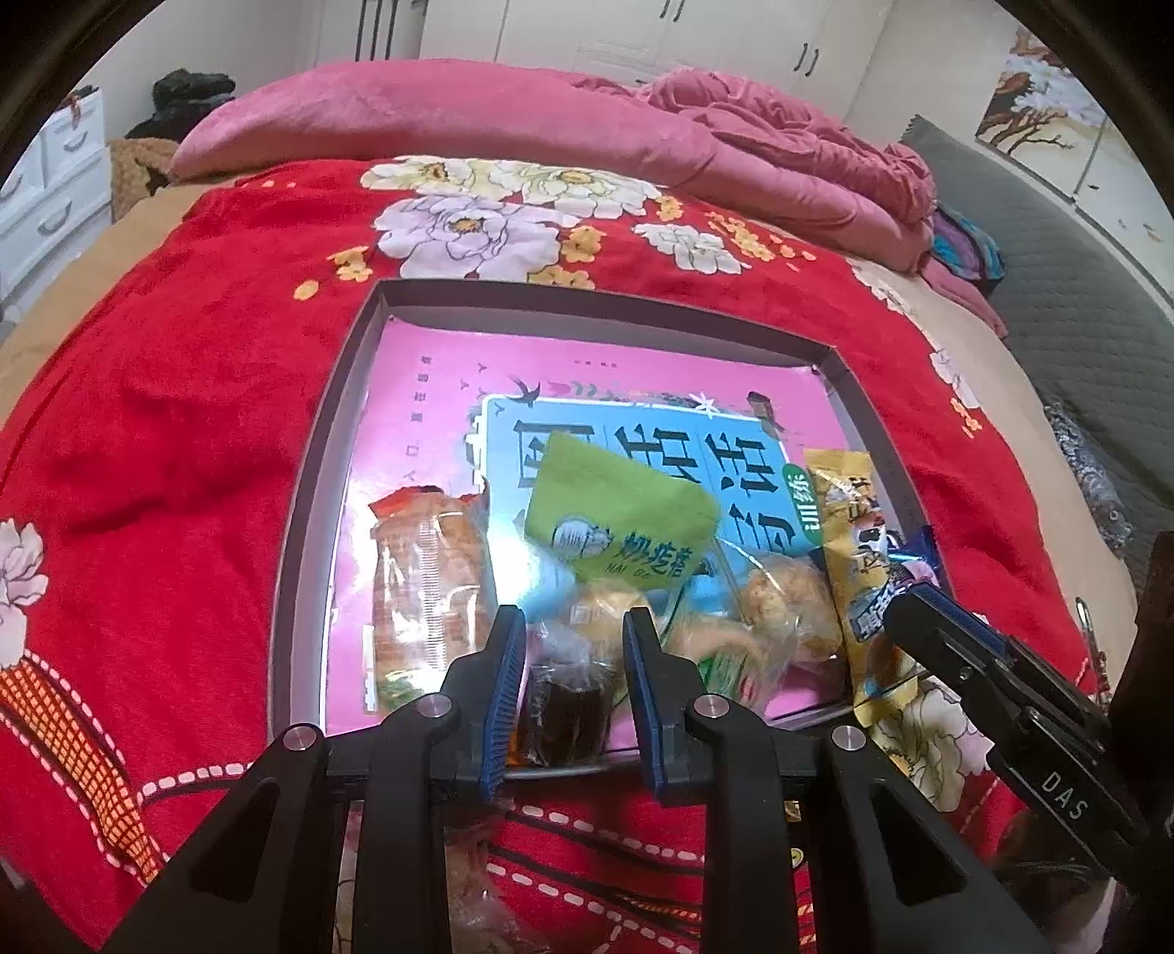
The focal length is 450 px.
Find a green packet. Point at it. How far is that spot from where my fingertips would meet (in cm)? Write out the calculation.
Where the fingertips would meet: pixel (577, 621), depth: about 13.1 cm
Green packet: pixel (623, 505), depth: about 13.6 cm
Ahead = object depth - fingertip depth = 13.6 - 13.1 = 0.5 cm
Right of the fingertips: about 1.4 cm
Down from the fingertips: about -3.4 cm
Straight-line distance = sqrt(ahead^2 + right^2 + down^2) = sqrt(0.5^2 + 1.4^2 + (-3.4)^2) = 3.7 cm
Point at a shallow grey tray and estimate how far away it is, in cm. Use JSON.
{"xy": [323, 469], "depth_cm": 15.9}
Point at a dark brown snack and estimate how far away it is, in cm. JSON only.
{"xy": [563, 705], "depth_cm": 12.0}
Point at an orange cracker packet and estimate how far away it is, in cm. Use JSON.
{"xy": [425, 580], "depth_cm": 13.7}
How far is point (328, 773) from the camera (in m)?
0.062
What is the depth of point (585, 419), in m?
0.221
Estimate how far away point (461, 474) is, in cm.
19.1
